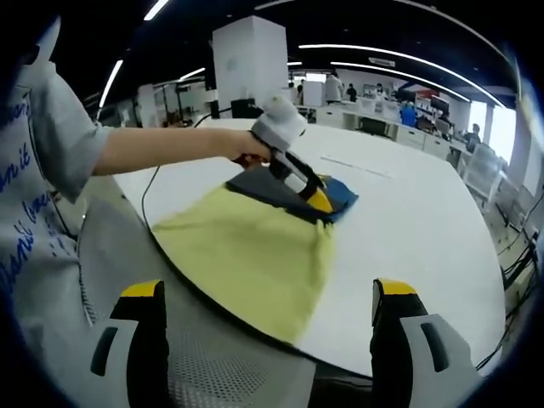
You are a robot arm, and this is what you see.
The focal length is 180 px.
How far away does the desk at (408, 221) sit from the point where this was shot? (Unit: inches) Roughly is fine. Roughly 13 inches from the viewpoint.
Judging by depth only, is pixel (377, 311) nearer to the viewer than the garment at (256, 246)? yes
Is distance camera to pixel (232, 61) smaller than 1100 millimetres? no
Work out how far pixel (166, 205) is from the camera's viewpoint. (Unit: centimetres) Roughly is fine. Close to 44 centimetres.
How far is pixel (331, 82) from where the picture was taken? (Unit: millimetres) It's 3256 millimetres away.
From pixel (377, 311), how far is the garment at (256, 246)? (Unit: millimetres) About 257 millimetres, straight-line.
